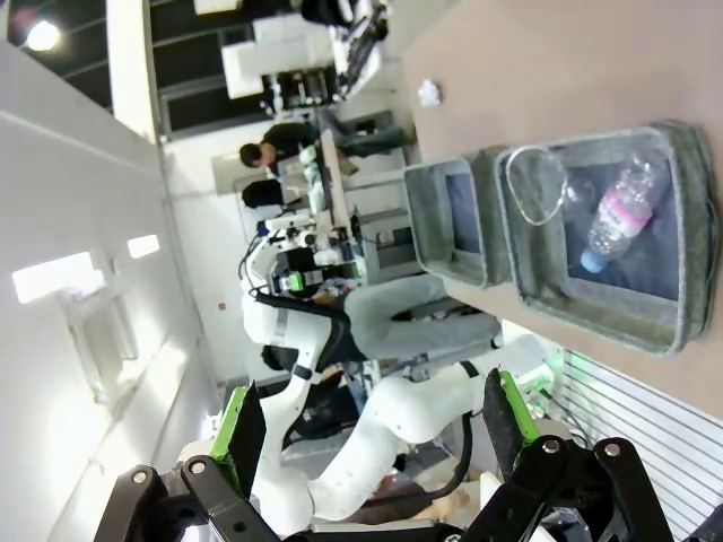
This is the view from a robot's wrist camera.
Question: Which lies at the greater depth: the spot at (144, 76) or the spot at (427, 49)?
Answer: the spot at (144, 76)

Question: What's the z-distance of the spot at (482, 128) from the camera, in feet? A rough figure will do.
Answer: 2 feet

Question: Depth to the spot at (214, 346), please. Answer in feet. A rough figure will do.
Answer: 21 feet

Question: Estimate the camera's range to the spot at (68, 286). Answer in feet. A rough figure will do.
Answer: 8 feet

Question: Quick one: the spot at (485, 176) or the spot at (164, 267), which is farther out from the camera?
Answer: the spot at (164, 267)

